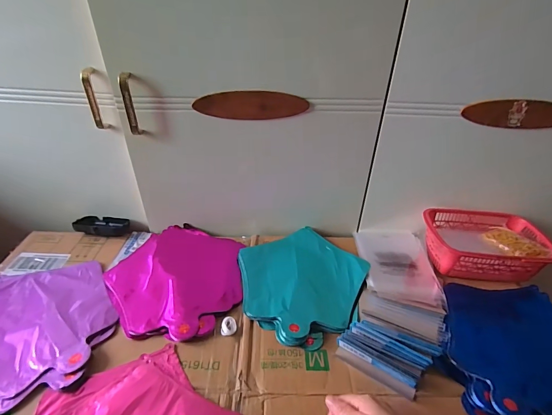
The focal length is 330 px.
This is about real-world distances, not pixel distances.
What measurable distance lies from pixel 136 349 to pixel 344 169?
1.717ft

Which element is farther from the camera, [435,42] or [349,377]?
[435,42]

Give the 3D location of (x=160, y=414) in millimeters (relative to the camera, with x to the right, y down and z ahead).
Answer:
(-144, 258, 409)

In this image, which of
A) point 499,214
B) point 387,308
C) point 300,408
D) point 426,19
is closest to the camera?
point 300,408

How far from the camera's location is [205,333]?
1.667 feet

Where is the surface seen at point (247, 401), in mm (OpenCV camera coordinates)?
(-37, 255, 432)

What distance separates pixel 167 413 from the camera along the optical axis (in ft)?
1.349

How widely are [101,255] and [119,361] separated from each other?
0.250 meters

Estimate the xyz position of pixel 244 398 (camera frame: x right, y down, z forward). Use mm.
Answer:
(-42, 253, 436)

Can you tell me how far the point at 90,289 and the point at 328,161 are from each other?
0.533 metres

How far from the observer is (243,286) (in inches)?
22.96

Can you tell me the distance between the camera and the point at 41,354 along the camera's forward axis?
0.468 m

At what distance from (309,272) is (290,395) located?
221mm

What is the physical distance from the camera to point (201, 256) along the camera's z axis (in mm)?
636

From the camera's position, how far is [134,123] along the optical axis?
0.561 m

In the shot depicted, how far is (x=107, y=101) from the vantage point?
0.581 meters

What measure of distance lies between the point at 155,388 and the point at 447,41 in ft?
2.464

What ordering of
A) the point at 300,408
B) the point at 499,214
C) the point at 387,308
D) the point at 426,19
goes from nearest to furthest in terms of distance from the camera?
the point at 300,408, the point at 387,308, the point at 426,19, the point at 499,214

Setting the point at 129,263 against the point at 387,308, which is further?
the point at 129,263

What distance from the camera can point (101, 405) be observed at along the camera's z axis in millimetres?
420

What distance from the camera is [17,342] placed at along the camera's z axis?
486mm

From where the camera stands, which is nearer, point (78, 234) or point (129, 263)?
point (129, 263)

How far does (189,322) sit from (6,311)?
1.012 feet
